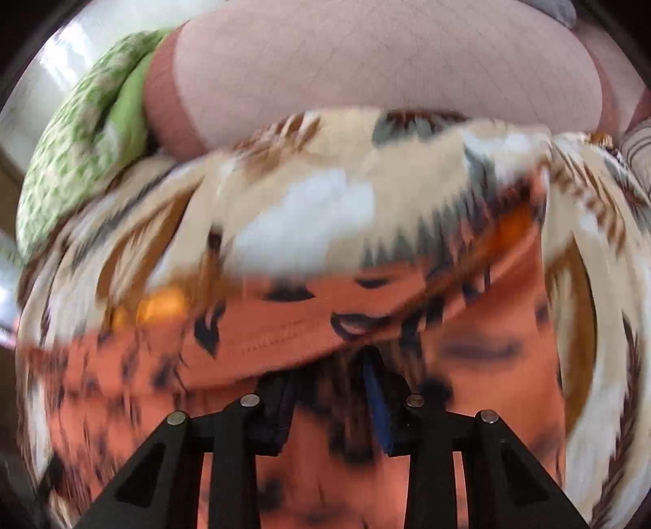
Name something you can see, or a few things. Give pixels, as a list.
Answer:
- orange floral garment [309, 326]

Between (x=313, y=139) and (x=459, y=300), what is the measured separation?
0.696 ft

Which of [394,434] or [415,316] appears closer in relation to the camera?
[394,434]

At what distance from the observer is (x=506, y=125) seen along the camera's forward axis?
20.9 centimetres

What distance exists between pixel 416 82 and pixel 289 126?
0.160 metres

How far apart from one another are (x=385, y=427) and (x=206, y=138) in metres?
0.357

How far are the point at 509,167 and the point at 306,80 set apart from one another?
0.764 feet

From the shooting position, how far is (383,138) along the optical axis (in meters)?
0.210

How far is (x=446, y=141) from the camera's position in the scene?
203 mm

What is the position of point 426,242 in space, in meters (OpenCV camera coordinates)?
(0.066, -0.030, 0.160)

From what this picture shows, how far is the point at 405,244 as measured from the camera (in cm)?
16.3

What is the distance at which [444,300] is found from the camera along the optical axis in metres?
0.129

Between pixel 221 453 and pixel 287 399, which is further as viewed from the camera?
pixel 287 399

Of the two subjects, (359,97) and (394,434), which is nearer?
(394,434)

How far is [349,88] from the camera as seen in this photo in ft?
0.710

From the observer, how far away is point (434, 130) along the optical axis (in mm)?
213

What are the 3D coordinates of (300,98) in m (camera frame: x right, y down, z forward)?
(-0.034, -0.217, 0.227)

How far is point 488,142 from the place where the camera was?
19.4 centimetres
